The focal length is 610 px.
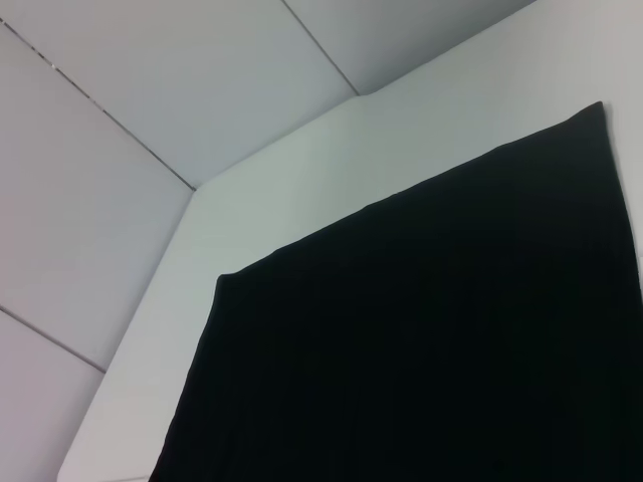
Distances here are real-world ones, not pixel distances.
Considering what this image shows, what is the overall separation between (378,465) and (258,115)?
2.194 ft

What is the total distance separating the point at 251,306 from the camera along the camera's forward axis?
0.742 metres

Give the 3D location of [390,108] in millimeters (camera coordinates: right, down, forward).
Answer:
(86, -183, 836)

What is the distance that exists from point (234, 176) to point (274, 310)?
0.419m

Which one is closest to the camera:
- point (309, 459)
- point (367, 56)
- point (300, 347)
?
point (309, 459)

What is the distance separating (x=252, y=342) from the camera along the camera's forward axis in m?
0.691

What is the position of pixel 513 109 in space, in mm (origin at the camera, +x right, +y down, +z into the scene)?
(197, -140, 649)

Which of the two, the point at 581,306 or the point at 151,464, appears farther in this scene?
the point at 151,464

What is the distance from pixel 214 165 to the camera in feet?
3.596

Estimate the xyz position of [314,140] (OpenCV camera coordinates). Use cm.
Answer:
(-1.9, -15.7, 93.3)

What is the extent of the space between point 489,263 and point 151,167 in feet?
2.414

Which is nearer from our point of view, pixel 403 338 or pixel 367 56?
pixel 403 338

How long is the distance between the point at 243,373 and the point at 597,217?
39.1 cm

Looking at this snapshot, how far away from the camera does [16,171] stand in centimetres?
90.1

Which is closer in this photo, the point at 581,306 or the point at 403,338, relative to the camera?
the point at 581,306

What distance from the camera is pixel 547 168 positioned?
0.553 metres

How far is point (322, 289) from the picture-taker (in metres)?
0.667

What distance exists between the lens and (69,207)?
94.9 centimetres

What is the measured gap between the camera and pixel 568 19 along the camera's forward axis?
0.689 metres

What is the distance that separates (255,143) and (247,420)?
0.558 meters

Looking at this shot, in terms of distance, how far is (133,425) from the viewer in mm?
761

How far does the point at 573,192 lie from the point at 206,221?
2.123 ft

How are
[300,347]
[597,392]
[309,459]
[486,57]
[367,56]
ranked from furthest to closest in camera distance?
[367,56] → [486,57] → [300,347] → [309,459] → [597,392]
